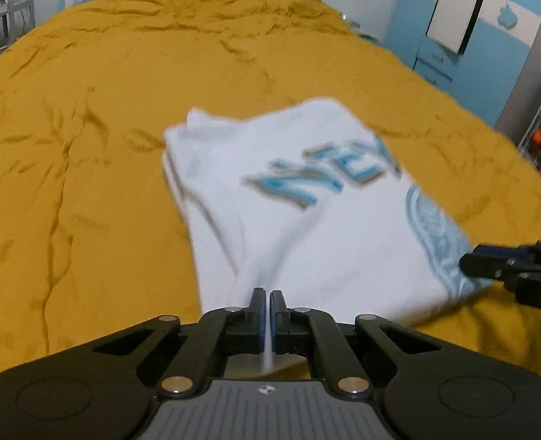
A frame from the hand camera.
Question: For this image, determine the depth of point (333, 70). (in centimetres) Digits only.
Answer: 63.3

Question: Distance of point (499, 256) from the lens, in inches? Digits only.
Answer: 6.4

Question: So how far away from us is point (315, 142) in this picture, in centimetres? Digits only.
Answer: 33.4

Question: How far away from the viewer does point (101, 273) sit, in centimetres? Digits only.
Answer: 19.7

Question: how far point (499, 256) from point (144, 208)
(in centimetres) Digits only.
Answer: 29.3

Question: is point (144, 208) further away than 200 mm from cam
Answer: Yes.

